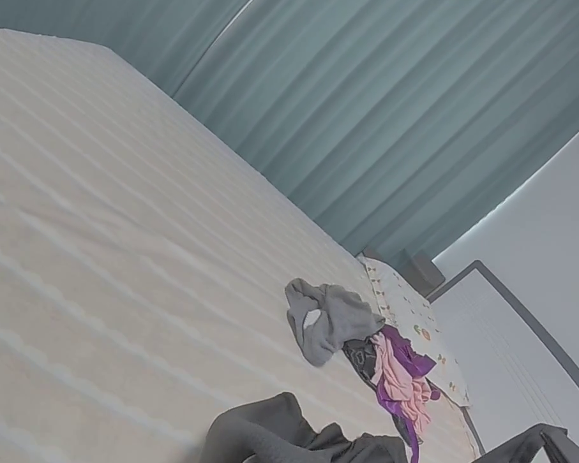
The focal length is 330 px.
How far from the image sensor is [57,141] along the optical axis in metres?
0.517

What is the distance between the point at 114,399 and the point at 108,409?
1.4 cm

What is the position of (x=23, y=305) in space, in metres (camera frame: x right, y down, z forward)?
(-0.268, 0.063, 0.270)

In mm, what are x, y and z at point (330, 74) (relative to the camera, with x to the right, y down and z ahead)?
(197, -770, 1575)

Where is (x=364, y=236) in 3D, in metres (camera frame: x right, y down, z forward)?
(0.435, 0.025, 1.926)

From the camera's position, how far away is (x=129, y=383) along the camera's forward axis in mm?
297

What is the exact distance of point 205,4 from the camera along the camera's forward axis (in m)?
1.448

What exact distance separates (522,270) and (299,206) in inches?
46.08

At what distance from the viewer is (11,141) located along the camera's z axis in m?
0.424

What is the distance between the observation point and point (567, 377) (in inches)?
32.88

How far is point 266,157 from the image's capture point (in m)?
1.732

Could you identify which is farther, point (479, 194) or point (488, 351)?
point (479, 194)

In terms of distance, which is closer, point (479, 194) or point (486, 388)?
point (486, 388)

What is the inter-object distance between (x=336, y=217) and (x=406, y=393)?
126.7 centimetres

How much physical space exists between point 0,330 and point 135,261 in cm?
22.1

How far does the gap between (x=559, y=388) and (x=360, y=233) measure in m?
1.288

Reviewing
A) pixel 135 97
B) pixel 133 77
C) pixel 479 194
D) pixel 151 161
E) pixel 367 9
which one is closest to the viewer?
pixel 151 161

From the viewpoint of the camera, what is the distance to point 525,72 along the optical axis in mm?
1504

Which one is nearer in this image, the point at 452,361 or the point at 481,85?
the point at 452,361

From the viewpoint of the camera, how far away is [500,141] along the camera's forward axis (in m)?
1.668

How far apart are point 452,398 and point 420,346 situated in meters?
0.278

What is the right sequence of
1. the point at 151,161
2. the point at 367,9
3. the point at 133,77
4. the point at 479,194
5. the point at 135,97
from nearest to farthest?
the point at 151,161
the point at 135,97
the point at 133,77
the point at 367,9
the point at 479,194

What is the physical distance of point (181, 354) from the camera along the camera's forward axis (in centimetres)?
38.0
